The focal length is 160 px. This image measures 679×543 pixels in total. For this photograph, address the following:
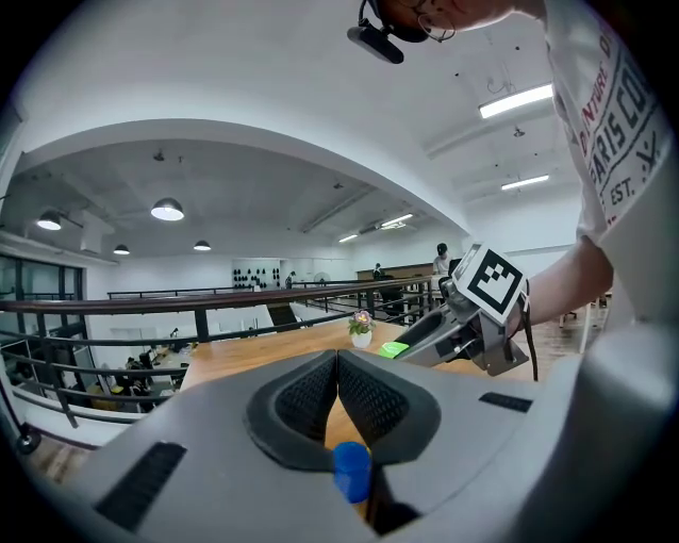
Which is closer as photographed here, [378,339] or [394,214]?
[378,339]

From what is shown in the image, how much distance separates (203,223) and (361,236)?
532.3 cm

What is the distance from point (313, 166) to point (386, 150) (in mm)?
1659

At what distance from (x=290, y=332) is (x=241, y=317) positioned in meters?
4.907

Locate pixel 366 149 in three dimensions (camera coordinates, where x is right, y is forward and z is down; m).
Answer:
(0.293, 1.462, -1.300)

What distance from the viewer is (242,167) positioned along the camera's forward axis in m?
2.495

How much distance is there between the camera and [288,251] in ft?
17.469

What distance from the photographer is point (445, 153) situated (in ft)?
7.877

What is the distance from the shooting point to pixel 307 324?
3.363 ft

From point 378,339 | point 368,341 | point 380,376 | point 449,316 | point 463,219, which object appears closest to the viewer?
point 380,376

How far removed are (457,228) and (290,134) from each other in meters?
4.045

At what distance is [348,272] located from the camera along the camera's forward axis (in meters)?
5.620

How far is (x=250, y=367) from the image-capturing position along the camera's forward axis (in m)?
0.443

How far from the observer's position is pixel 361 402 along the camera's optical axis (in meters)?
0.074

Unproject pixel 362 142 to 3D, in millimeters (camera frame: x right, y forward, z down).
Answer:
(251, 1451, -1396)

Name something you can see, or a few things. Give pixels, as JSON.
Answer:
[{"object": "blue cup", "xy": [351, 472]}]

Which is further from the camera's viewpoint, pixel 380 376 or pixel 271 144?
pixel 271 144

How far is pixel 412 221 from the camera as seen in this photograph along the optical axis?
4.926m
